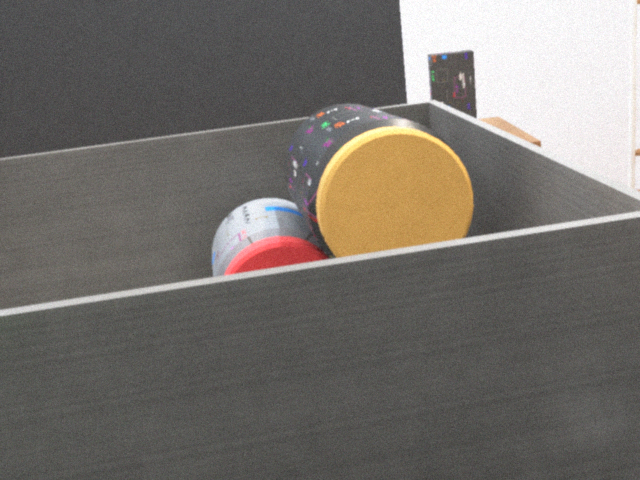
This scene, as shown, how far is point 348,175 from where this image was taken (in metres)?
0.366

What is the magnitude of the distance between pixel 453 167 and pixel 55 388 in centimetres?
20.1

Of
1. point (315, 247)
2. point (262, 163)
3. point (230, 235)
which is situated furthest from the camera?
point (262, 163)

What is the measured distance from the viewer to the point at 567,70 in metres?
3.432

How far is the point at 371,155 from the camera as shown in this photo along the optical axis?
0.365 m

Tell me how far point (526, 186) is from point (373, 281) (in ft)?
0.534

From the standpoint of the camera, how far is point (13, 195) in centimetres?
53.3

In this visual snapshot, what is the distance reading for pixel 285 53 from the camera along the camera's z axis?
2.665ft

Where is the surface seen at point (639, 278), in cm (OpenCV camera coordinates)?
(11.2, 1.4, 28.4)

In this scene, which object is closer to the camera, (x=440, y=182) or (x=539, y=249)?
(x=539, y=249)

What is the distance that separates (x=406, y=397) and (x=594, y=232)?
86mm

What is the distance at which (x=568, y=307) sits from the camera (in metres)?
0.283

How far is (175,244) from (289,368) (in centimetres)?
30.1

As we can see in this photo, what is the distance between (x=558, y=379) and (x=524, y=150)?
0.143 meters

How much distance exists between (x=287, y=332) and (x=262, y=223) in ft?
0.672

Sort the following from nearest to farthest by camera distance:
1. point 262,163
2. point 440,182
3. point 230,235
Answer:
point 440,182
point 230,235
point 262,163

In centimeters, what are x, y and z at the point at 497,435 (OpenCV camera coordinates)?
(6.5, 7.1, 29.5)

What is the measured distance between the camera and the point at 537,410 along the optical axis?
29.4 cm

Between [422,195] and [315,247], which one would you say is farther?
[315,247]

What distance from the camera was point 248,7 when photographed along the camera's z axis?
791 millimetres

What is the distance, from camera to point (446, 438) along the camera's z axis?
292 millimetres

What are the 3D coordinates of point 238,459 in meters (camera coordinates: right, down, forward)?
(-0.028, 0.076, 0.281)
